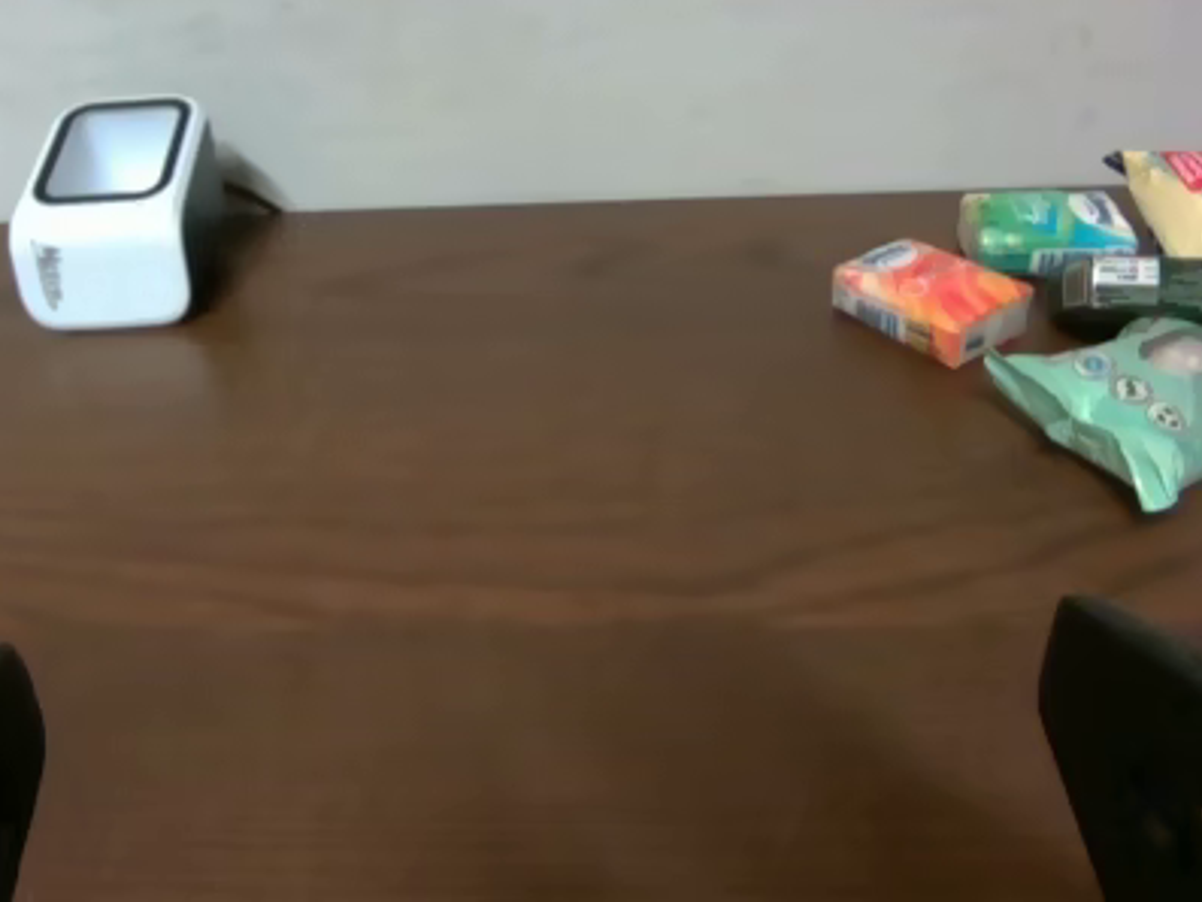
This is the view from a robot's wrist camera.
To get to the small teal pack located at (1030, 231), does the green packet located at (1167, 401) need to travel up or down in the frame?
Up.
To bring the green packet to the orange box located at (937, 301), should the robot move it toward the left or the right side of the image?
Left.
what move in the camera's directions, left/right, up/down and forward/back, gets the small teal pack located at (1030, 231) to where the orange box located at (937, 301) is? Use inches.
2.6 in left, then 1.4 in down, then 1.8 in back.
